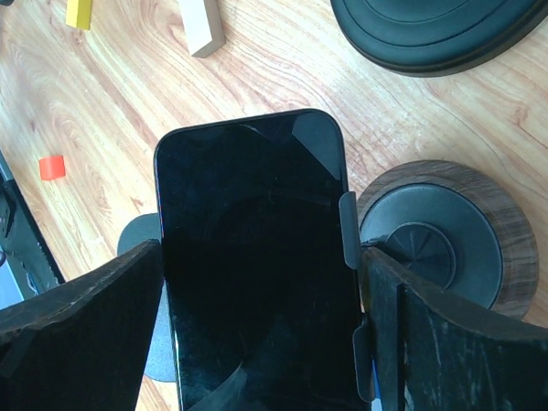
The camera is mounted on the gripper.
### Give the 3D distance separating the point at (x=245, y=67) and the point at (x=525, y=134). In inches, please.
I get 6.8 inches.

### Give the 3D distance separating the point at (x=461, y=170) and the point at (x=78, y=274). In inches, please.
I get 17.8 inches.

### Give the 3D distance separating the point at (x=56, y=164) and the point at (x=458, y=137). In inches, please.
I get 17.8 inches.

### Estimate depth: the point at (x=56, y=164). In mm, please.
About 470 millimetres from the camera.

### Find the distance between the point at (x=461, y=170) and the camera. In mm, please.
The depth is 175 millimetres.

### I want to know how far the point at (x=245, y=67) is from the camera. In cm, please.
About 26.5 centimetres from the camera.

